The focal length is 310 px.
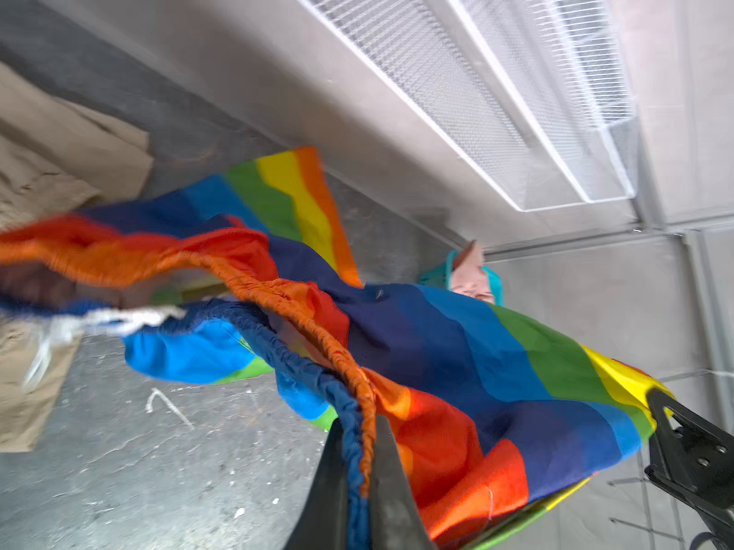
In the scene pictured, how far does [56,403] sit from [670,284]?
1017 mm

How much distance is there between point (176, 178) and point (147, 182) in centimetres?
3.3

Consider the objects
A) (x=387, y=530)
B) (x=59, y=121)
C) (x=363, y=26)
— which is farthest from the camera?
(x=59, y=121)

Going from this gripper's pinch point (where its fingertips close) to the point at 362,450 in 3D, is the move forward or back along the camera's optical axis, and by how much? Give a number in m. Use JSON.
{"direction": "back", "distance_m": 0.022}

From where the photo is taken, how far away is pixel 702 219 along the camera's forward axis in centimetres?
62.1

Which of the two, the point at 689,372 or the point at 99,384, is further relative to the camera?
the point at 689,372

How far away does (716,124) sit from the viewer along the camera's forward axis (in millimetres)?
420

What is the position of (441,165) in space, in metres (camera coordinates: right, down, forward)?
(0.138, -0.192, 0.572)

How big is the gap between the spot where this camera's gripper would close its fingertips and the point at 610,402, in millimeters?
324

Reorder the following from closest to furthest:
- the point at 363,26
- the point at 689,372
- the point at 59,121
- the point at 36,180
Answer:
the point at 363,26, the point at 36,180, the point at 59,121, the point at 689,372

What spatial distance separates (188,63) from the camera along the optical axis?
403 millimetres

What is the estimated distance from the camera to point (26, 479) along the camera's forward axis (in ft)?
0.95

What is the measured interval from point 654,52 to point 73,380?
706mm

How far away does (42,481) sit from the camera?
297 millimetres

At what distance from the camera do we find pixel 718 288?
1.967ft

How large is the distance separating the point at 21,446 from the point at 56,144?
0.883 ft

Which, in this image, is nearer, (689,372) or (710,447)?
(710,447)

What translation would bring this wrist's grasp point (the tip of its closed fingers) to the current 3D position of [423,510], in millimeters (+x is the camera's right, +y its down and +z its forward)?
(25, 41, 32)

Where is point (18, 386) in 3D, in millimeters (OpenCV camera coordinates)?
(-324, 97, 284)

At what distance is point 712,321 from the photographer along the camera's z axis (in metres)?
0.59

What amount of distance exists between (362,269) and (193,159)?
1.105ft

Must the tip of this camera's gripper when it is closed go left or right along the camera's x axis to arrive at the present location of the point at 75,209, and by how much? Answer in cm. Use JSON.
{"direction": "left", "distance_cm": 29.6}

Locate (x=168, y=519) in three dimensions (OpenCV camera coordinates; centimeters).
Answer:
(-23.1, 26.5, 36.3)

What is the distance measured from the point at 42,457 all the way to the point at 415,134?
0.58 meters

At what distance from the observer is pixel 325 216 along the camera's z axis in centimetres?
52.4

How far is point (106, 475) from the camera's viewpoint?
32.9cm

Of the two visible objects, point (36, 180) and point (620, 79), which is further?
point (620, 79)
